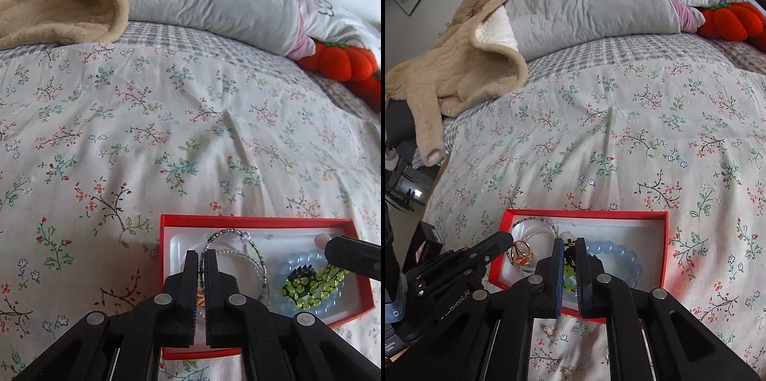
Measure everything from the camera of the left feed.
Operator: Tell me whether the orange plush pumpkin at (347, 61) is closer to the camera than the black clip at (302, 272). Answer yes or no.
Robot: no
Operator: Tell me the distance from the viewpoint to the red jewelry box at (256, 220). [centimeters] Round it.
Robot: 15 centimeters
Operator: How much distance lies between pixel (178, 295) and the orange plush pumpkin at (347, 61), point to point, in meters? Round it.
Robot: 0.84 meters
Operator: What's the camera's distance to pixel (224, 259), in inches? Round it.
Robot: 6 inches
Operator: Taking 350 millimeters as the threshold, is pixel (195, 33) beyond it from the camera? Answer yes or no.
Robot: yes
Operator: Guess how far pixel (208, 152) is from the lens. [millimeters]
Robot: 256 millimeters
